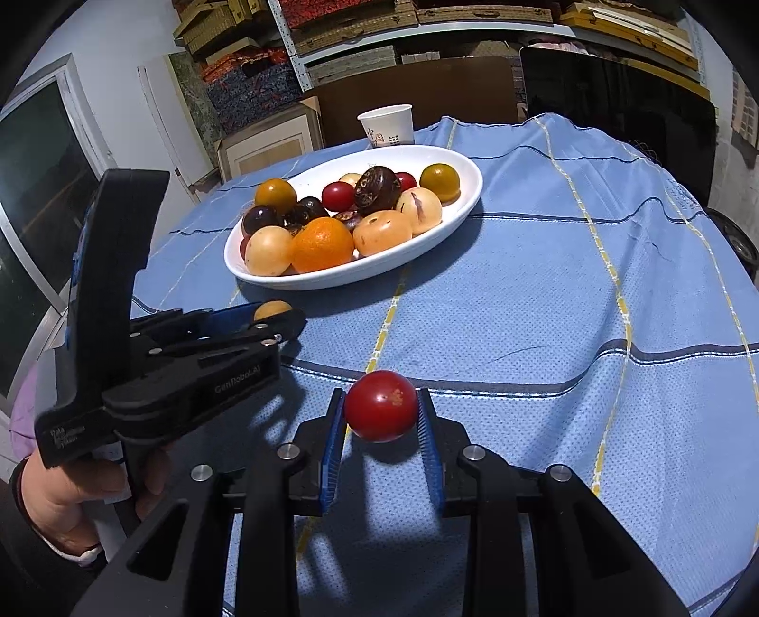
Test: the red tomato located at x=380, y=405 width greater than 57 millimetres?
No
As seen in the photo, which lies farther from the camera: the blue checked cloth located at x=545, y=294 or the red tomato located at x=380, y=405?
blue checked cloth
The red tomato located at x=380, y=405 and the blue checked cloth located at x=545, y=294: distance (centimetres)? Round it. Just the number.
13
